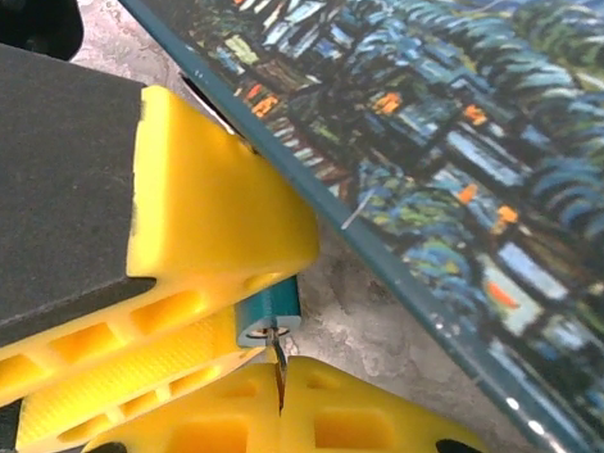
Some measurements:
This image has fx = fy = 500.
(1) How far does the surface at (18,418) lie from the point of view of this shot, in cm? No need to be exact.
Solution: 10 cm
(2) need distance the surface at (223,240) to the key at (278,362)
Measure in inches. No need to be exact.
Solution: 1 in
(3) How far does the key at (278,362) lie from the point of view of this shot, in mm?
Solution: 91 mm
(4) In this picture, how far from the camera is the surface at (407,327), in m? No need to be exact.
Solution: 0.12 m
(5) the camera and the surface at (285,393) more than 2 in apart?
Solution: Yes
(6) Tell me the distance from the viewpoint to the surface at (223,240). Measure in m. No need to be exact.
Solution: 0.07 m
